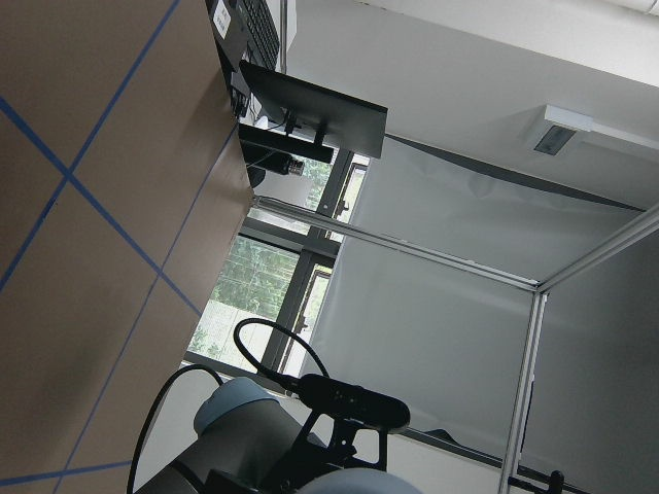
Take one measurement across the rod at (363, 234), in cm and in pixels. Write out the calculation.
True size ≈ 87.1 cm
Edges: (254, 200), (536, 288)
Size in pixels = √((536 − 254)² + (288 − 200)²) = 295 px
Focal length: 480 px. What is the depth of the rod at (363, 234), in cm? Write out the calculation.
Distance from the camera = focal length × true size / size in pixels = 480 × 87.1 / 295 = 141.7 cm
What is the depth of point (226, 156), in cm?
114.4
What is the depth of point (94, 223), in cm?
70.1
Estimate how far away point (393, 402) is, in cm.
37.5
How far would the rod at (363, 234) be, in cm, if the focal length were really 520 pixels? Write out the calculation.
Distance from the camera = focal length × true size / size in pixels = 520 × 87.1 / 295 = 153.5 cm
